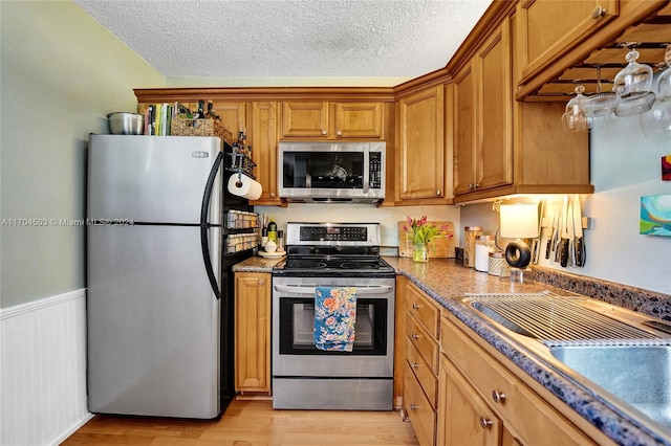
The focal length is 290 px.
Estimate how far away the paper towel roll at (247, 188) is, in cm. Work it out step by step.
Edges: (228, 181), (262, 192)
Actual size across the view ≈ 22.5 cm
Size in pixels = √((262 − 228)² + (192 − 181)²) = 36 px
Distance from the camera = focal length × actual size ÷ size in pixels = 290 × 22.5 ÷ 36 = 181.2 cm
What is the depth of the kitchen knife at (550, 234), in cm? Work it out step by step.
Edges: (551, 216), (549, 259)
Actual size across the view ≈ 21.8 cm
Size in pixels = √((551 − 549)² + (259 − 216)²) = 43 px
Distance from the camera = focal length × actual size ÷ size in pixels = 290 × 21.8 ÷ 43 = 147.0 cm
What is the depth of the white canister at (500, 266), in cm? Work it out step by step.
Edges: (498, 252), (498, 276)
Actual size across the view ≈ 14.0 cm
Size in pixels = 276 − 252 = 24 px
Distance from the camera = focal length × actual size ÷ size in pixels = 290 × 14.0 ÷ 24 = 169.2 cm
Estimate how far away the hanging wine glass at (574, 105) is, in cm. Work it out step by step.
Edges: (577, 85), (581, 130)
Actual size across the view ≈ 16.0 cm
Size in pixels = √((581 − 577)² + (130 − 85)²) = 45 px
Distance from the camera = focal length × actual size ÷ size in pixels = 290 × 16.0 ÷ 45 = 103.1 cm
